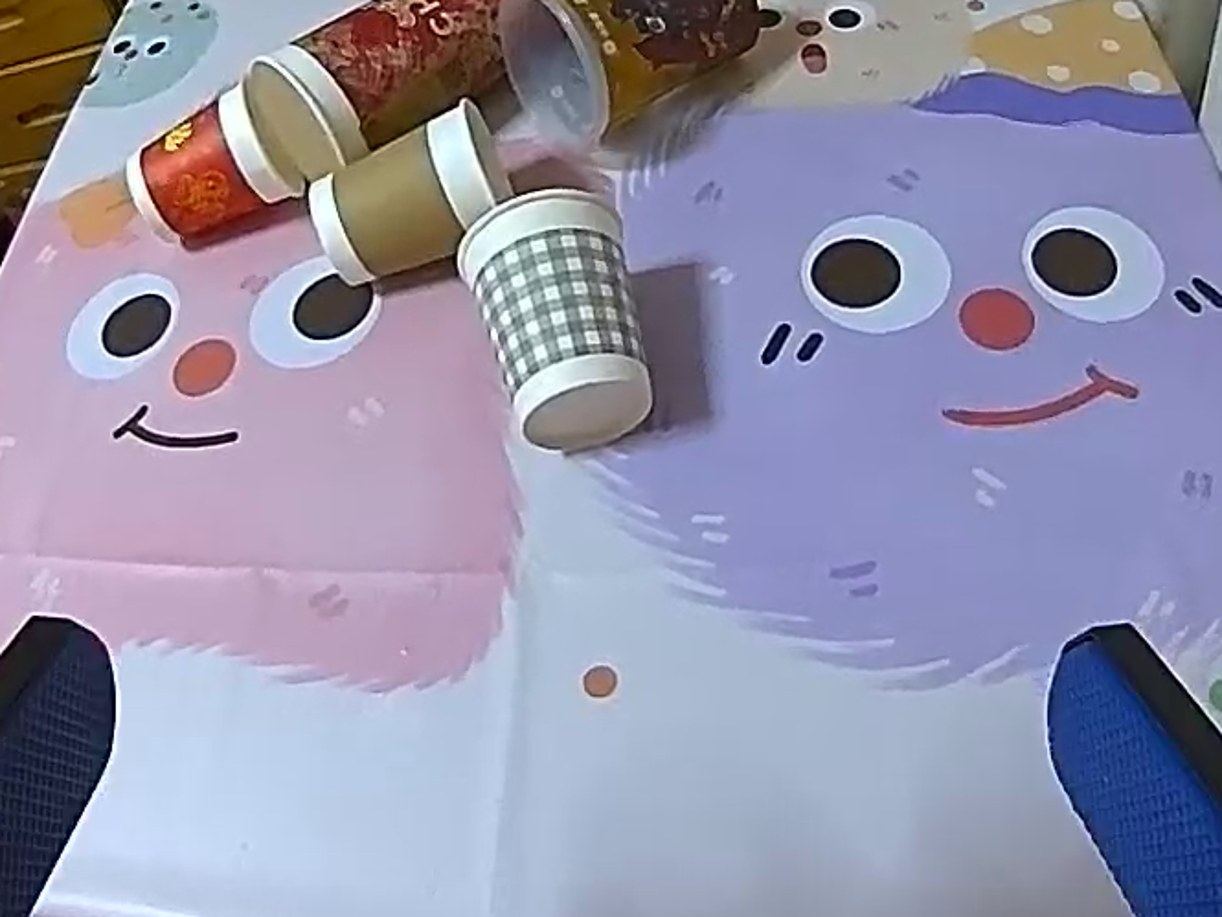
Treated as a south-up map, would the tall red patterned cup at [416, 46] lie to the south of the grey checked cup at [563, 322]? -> yes
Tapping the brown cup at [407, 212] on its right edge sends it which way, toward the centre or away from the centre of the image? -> away from the centre
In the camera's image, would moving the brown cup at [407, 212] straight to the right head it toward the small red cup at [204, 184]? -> no
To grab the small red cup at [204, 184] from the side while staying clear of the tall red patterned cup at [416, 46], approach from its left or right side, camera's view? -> left
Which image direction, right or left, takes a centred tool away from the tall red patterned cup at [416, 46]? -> right
